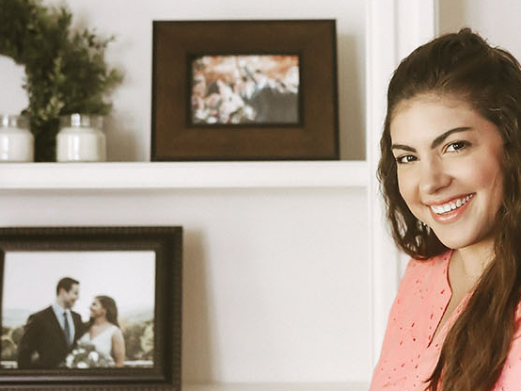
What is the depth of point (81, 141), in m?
1.817
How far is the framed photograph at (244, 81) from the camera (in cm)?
188.1
